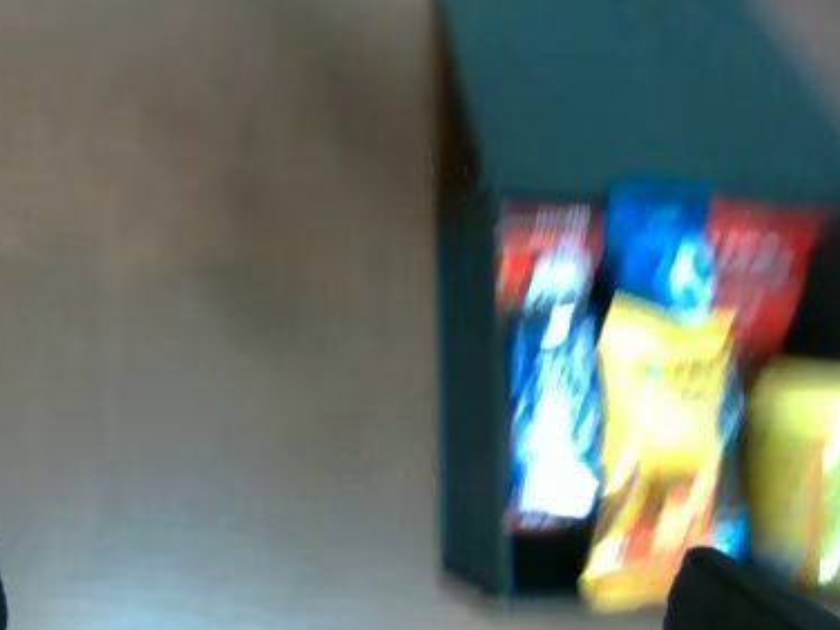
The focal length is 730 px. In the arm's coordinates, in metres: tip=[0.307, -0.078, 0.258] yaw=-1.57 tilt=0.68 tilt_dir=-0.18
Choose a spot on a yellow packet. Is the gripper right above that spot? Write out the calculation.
Yellow packet: at (664, 358)
Where the gripper would land: (243, 509)
Error right in the picture ≈ 0.171 m
Error up in the picture ≈ 0.066 m
Picture right, in the arm's axes = (cos(yaw), sin(yaw)) = (cos(-1.57), sin(-1.57)) = (0.001, -1.000)
Picture up, in the arm's axes = (-sin(yaw), cos(yaw)) = (1.000, 0.001)
Move = error right * picture right + error up * picture up = 0.171 * (0.001, -1.000) + 0.066 * (1.000, 0.001) = (0.066, -0.171) m
Goal = tip + move = (0.307, -0.078) + (0.066, -0.171) = (0.373, -0.249) m
Length of the move = sqrt(0.066^2 + (-0.171)^2) = 0.183 m
Lined up (within 0.02 m)? 0.183 >= 0.02, so no
